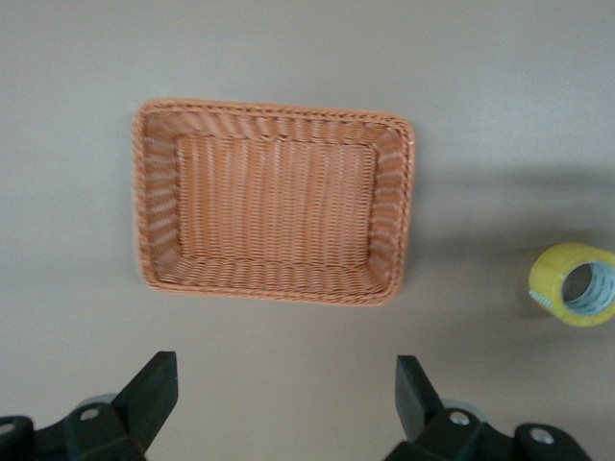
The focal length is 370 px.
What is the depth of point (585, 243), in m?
0.54
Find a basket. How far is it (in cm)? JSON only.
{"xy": [265, 201], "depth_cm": 52.4}
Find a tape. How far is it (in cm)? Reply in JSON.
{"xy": [592, 307], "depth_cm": 52.9}
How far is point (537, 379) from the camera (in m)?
0.58
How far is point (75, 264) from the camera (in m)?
0.55
